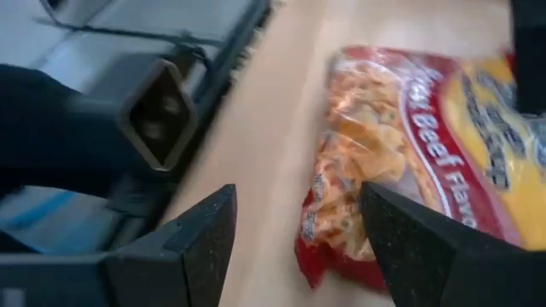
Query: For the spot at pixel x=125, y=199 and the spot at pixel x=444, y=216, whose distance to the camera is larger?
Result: The spot at pixel x=125, y=199.
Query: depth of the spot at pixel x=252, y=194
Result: 14.4 centimetres.
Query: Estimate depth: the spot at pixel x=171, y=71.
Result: 13.3 centimetres.
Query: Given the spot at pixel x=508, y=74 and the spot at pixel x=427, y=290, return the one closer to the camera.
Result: The spot at pixel x=427, y=290.
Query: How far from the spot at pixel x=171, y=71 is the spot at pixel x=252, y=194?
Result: 7.2 centimetres.
